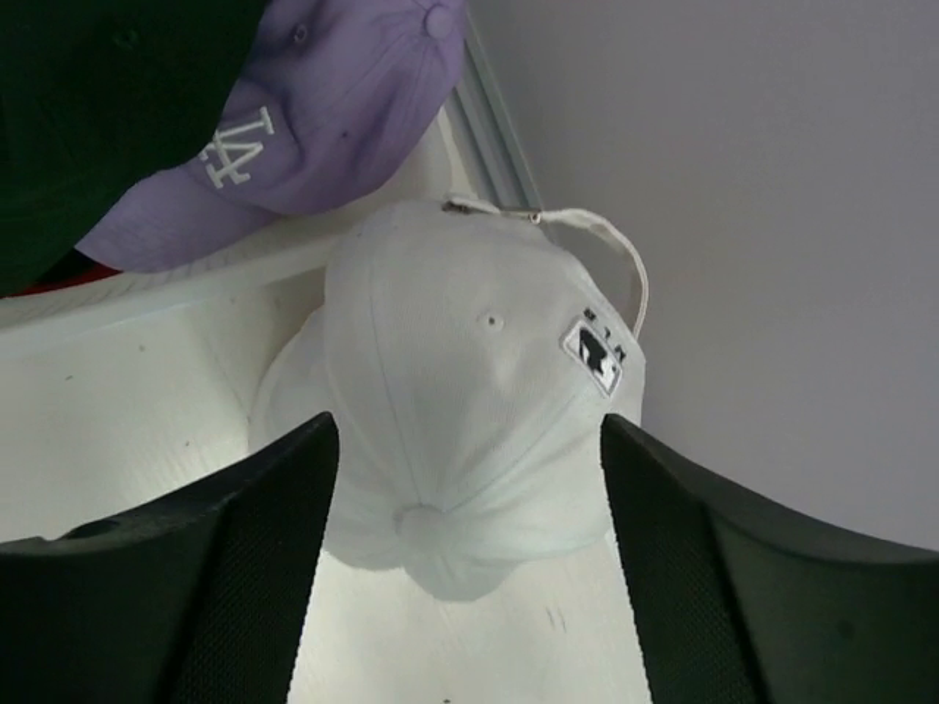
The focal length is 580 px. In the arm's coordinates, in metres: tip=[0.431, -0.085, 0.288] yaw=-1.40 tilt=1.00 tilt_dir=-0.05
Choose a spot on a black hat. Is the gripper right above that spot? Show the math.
Black hat: at (115, 87)
Spot straight below the gripper: (437, 417)
Offset right in the picture ≈ -0.107 m
Offset up in the picture ≈ 0.119 m
Picture right, in the arm's axes = (cos(yaw), sin(yaw)) = (cos(-1.40), sin(-1.40)) = (0.170, -0.985)
Picture up, in the arm's axes = (-sin(yaw), cos(yaw)) = (0.985, 0.170)
Move = offset right × picture right + offset up × picture up = -0.107 × (0.170, -0.985) + 0.119 × (0.985, 0.170) = (0.099, 0.126) m
Target = tip + move = (0.431, -0.085) + (0.099, 0.126) = (0.530, 0.041) m
Distance to move = √(0.099² + 0.126²) = 0.160 m
Lined up (within 0.02 m)? 0.160 ≥ 0.02, so no
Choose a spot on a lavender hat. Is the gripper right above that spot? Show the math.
Lavender hat: at (341, 88)
Spot straight below the gripper: (437, 417)
Offset right in the picture ≈ -0.025 m
Offset up in the picture ≈ 0.151 m
Picture right, in the arm's axes = (cos(yaw), sin(yaw)) = (cos(-1.40), sin(-1.40)) = (0.170, -0.985)
Picture up, in the arm's axes = (-sin(yaw), cos(yaw)) = (0.985, 0.170)
Move = offset right × picture right + offset up × picture up = -0.025 × (0.170, -0.985) + 0.151 × (0.985, 0.170) = (0.144, 0.050) m
Target = tip + move = (0.431, -0.085) + (0.144, 0.050) = (0.575, -0.035) m
Distance to move = √(0.144² + 0.050²) = 0.152 m
Lined up (within 0.02 m)? 0.152 ≥ 0.02, so no
